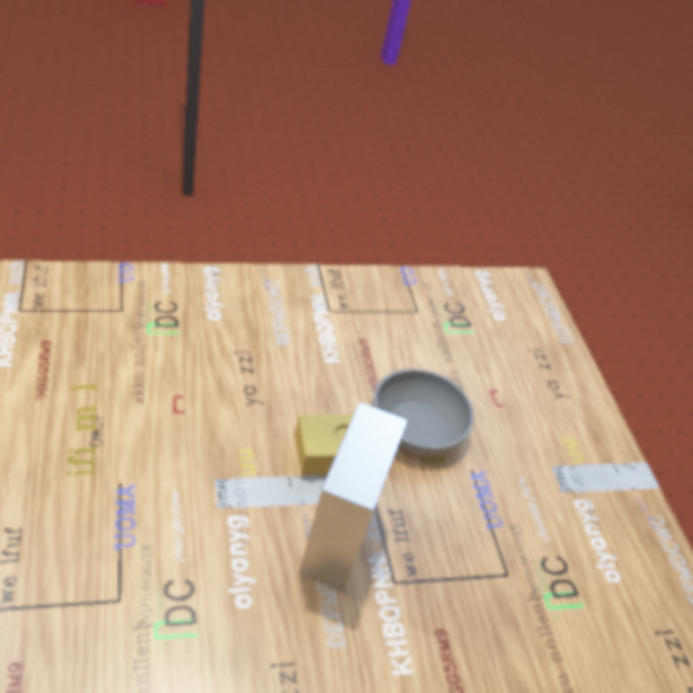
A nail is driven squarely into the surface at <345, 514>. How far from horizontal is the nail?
around 0 degrees
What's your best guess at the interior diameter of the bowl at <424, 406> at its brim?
around 10.3 centimeters
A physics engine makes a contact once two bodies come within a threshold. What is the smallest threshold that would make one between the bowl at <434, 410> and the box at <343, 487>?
around 6.7 centimeters
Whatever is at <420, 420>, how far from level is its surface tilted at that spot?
around 0 degrees
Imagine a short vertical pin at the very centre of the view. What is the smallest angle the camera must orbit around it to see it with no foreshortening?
around 45 degrees
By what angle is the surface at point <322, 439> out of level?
around 0 degrees
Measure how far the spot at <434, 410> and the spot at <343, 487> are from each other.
around 28.1 centimeters
